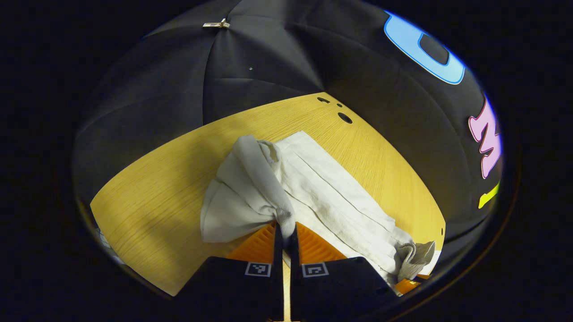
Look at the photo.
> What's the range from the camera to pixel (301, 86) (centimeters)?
48.4 cm from the camera.
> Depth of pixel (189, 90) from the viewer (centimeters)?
It's about 37.1 cm away.
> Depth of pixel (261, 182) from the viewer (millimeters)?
The depth is 135 mm.
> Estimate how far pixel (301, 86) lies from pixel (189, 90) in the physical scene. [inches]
Around 17.2 in, point to point.
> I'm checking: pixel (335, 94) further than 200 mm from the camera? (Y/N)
Y
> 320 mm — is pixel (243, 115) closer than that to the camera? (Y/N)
Y
